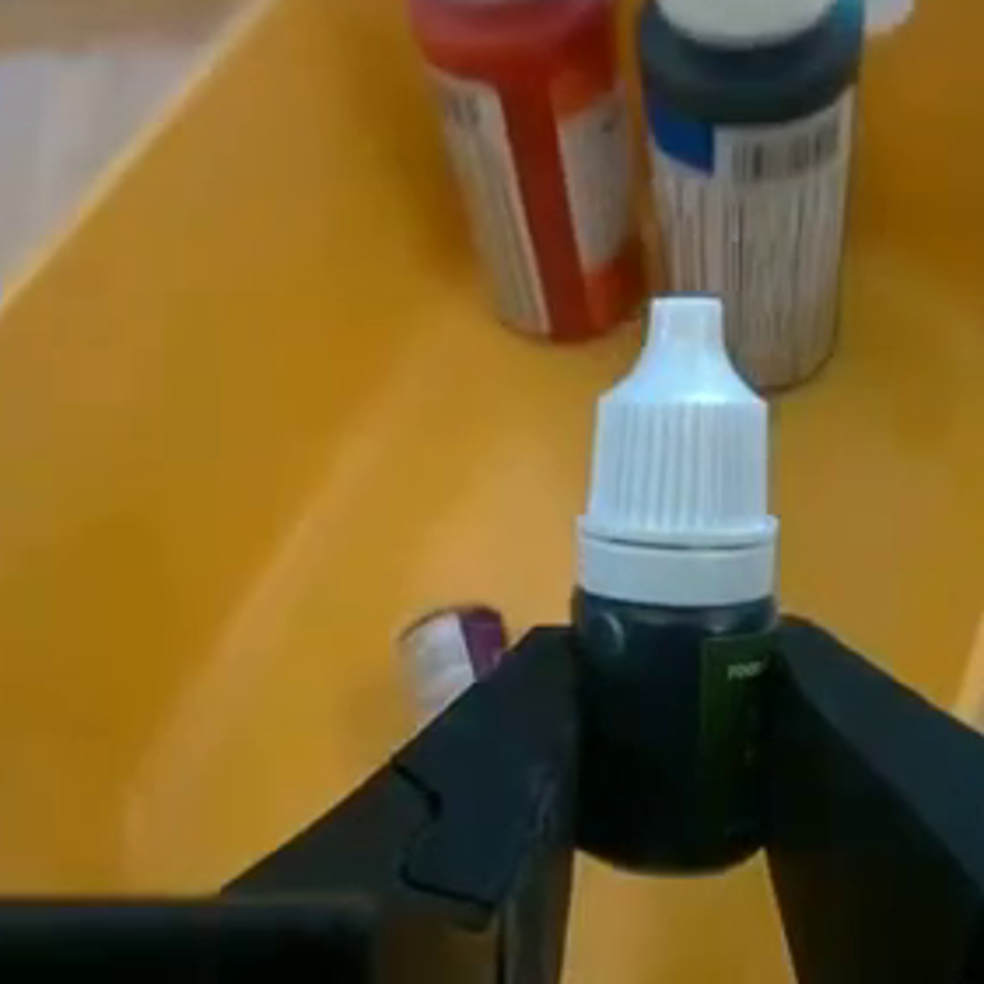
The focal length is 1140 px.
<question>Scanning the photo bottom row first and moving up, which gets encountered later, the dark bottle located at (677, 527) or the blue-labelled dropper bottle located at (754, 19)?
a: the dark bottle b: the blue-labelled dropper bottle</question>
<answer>b</answer>
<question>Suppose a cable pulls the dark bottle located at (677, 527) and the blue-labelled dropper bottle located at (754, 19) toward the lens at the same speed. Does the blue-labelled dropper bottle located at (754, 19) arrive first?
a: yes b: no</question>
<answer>b</answer>
